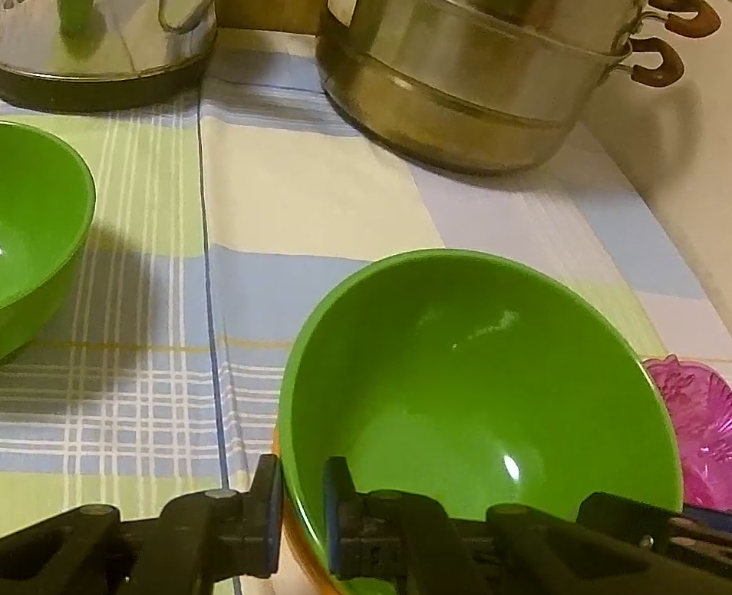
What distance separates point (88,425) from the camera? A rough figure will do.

25 centimeters

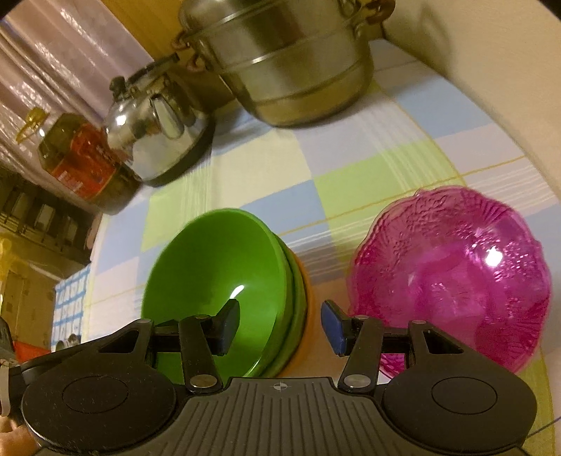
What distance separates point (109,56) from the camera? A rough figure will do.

93 centimeters

